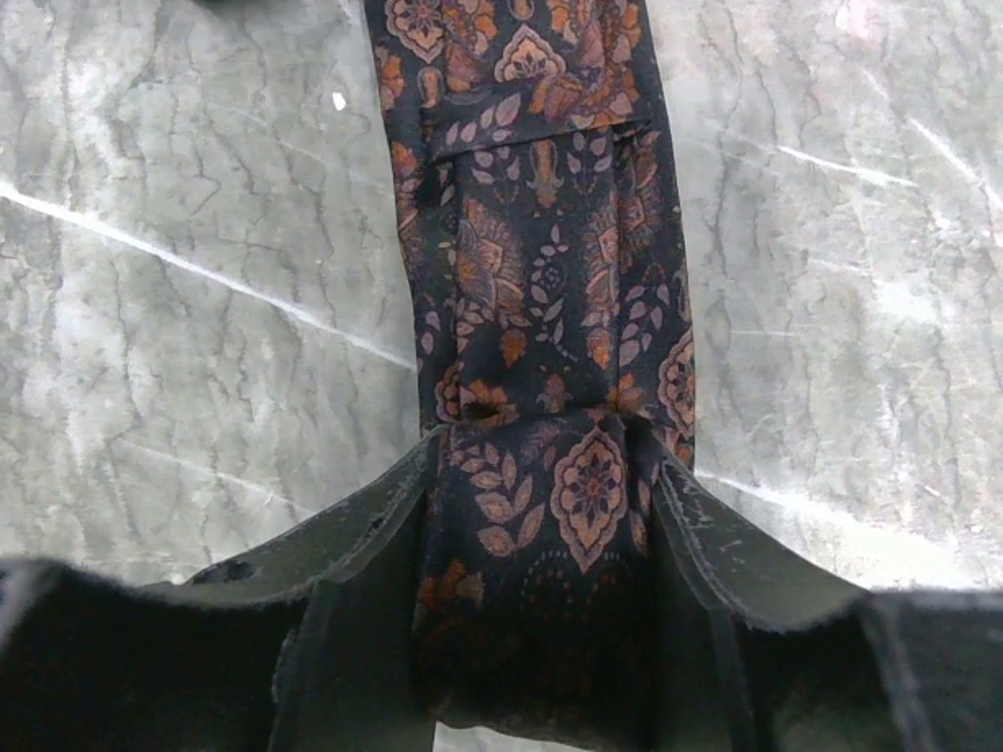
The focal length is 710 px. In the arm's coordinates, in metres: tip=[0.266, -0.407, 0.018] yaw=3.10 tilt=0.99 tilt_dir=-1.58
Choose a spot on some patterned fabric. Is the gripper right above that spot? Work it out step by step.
Patterned fabric: at (521, 97)
Where the gripper would land: (554, 445)
Gap right in the picture ≈ -0.006 m
Gap up in the picture ≈ 0.073 m
Picture right, in the arm's axes = (cos(yaw), sin(yaw)) = (cos(3.10), sin(3.10)) = (-0.999, 0.042)
Picture up, in the arm's axes = (-sin(yaw), cos(yaw)) = (-0.042, -0.999)
Move = gap right × picture right + gap up × picture up = -0.006 × (-0.999, 0.042) + 0.073 × (-0.042, -0.999) = (0.003, -0.073) m
New position = tip + move = (0.266, -0.407) + (0.003, -0.073) = (0.269, -0.480) m
Distance to move = √(0.003² + (-0.073)²) = 0.073 m
Lined up (within 0.02 m)? 0.073 ≥ 0.02, so no
